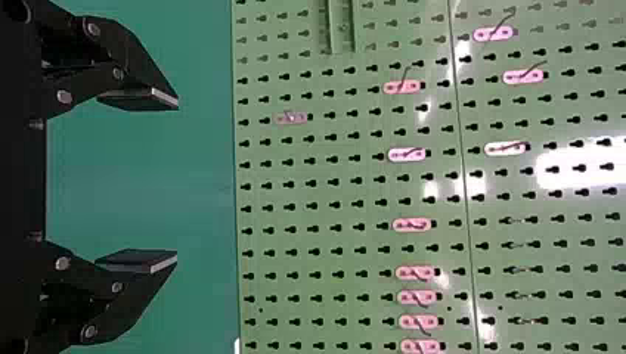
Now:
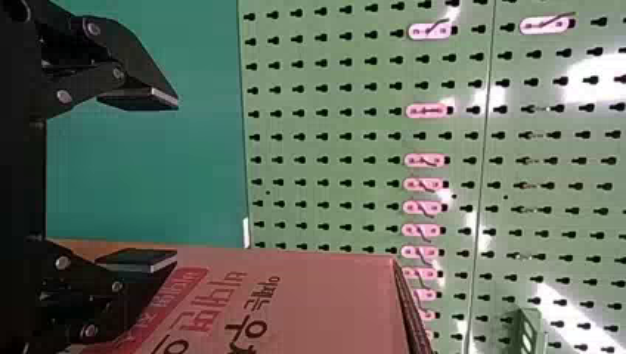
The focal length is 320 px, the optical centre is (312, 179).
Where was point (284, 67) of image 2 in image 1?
[276, 187]
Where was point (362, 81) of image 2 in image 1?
[350, 199]
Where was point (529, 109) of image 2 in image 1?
[506, 221]
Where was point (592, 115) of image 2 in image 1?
[565, 225]
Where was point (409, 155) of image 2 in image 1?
[400, 268]
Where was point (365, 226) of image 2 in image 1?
[362, 344]
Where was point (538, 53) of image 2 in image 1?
[505, 172]
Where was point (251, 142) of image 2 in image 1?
[244, 258]
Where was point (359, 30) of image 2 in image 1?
[344, 154]
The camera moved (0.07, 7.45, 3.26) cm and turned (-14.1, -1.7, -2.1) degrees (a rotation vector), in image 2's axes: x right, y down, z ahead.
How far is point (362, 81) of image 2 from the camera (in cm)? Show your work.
Same point in image 1: (350, 199)
Lens distortion: small
Corrected for the turn = (350, 199) rotated by (14.1, 1.7, 2.1) degrees = (361, 121)
Parallax in y = 121 - 81 = 40 px
Pixels from centre = 121 - 179 = -58 px
Depth = (focal length · move down - pixels from centre · move ahead) / parallax = (320 · 7.45 - (-58) · 3.26) / 40 = (2384 - (-189.08)) / 40 = 2573.08 / 40 = 64.3 cm
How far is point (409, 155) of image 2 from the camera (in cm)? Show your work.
Same point in image 1: (400, 268)
Lens distortion: small
Corrected for the turn = (400, 268) rotated by (14.1, 1.7, 2.1) degrees = (405, 191)
Parallax in y = 191 - 155 = 36 px
Pixels from centre = 191 - 179 = 12 px
Depth = (focal length · move down - pixels from centre · move ahead) / parallax = (320 · 7.45 - 12 · 3.26) / 36 = (2384 - 39.12) / 36 = 2344.88 / 36 = 65.1 cm
